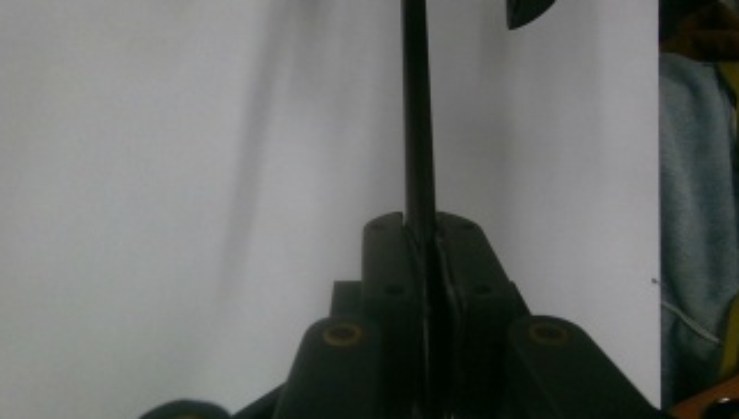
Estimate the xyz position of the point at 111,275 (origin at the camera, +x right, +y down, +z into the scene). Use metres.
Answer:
(-0.072, 0.018, 0.138)

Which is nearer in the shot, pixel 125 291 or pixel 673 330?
pixel 125 291

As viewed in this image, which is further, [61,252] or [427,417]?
[61,252]

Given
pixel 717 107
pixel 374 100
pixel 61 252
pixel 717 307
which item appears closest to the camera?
pixel 61 252

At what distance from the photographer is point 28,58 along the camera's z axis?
0.485 feet

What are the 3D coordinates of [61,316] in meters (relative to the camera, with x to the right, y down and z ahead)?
(-0.083, 0.029, 0.133)

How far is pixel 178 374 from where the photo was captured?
13.5 centimetres

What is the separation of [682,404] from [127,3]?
0.272 meters

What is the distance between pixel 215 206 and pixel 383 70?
0.073m

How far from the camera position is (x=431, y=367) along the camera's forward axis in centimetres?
8.3

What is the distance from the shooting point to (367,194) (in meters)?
0.160

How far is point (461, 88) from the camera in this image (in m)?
0.177

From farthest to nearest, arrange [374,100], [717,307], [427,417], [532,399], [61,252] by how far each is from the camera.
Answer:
[717,307]
[374,100]
[61,252]
[427,417]
[532,399]

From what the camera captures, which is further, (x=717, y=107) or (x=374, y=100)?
(x=717, y=107)

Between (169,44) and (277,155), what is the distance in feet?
0.161

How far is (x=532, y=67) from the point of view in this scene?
186mm

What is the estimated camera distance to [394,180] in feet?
0.535

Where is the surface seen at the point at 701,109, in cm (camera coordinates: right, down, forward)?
(18.5, -5.6, 27.8)

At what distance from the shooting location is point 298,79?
165 millimetres

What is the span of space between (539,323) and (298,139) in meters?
0.107

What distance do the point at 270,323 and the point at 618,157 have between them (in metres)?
0.137

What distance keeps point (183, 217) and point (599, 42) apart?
0.548ft

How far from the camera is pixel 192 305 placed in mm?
140
